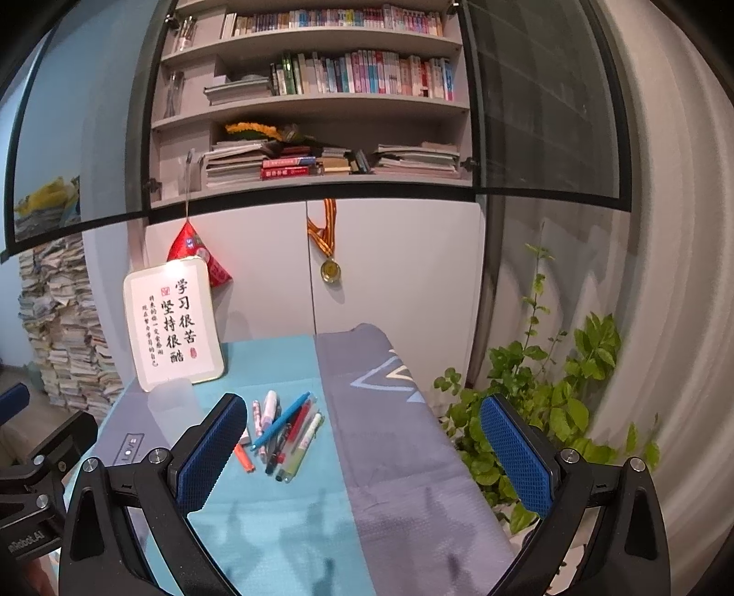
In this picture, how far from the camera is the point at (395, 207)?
about 746mm
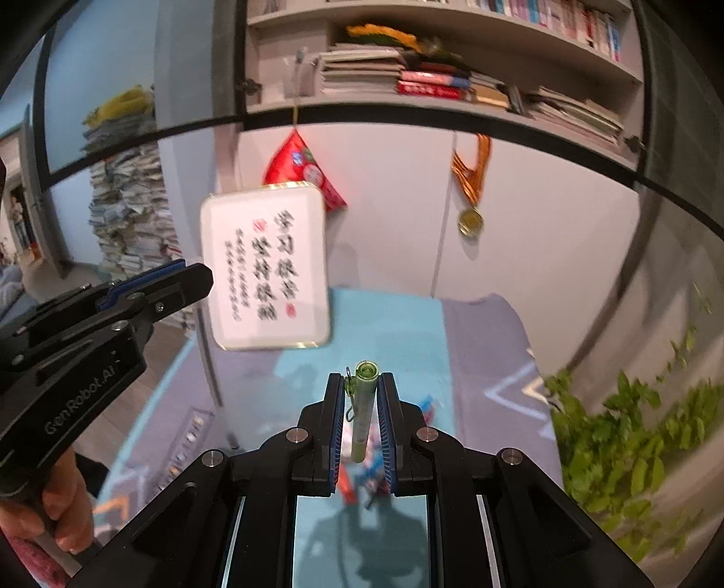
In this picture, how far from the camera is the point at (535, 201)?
about 500mm
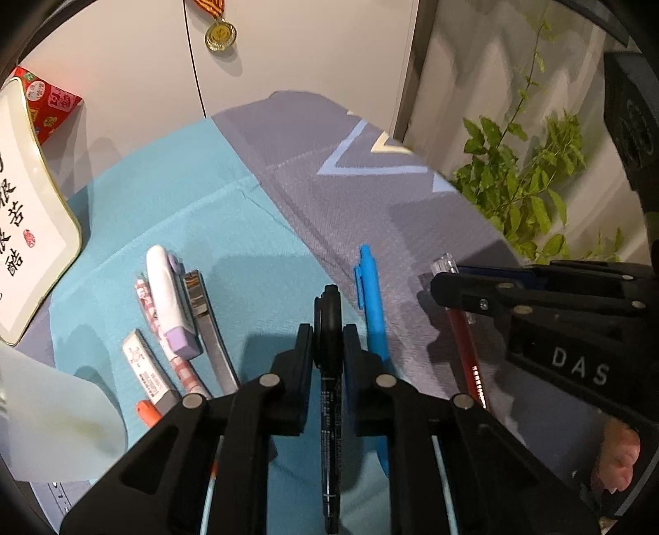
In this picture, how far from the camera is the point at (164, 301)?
about 120mm
